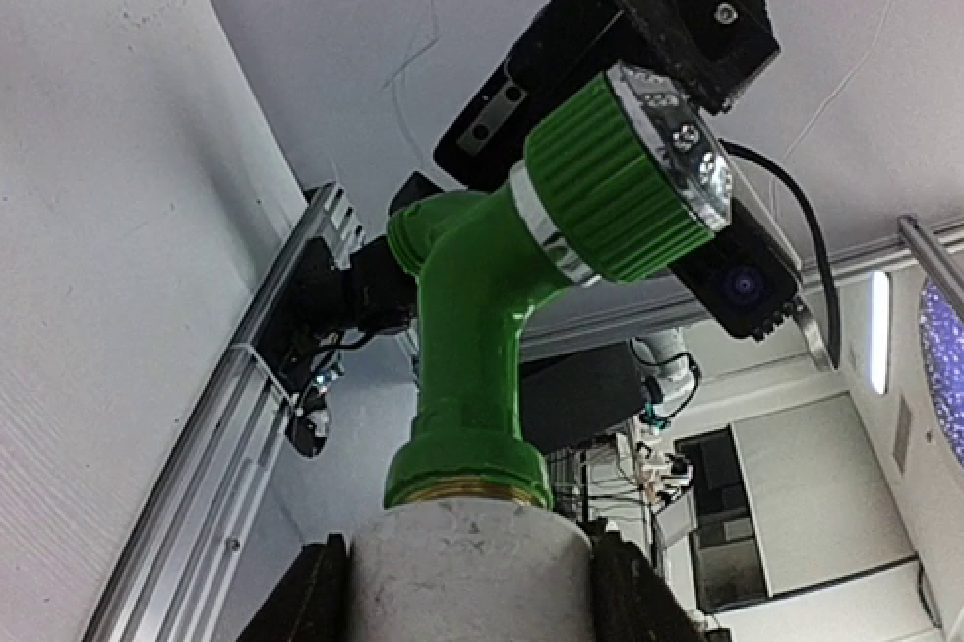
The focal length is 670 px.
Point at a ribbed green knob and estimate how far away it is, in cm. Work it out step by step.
Location: (604, 192)
Endpoints: (555, 225), (653, 158)
Size in pixels = sqrt((653 - 555)^2 + (225 - 158)^2) = 119 px
True size: about 2.0 cm
Depth = focal length * true size / size in pixels = 670 * 2.0 / 119 = 11.3 cm
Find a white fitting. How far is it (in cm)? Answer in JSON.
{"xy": [479, 574], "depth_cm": 7.4}
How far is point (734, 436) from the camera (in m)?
5.769
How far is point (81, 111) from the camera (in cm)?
45.8
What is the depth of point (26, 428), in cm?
34.1
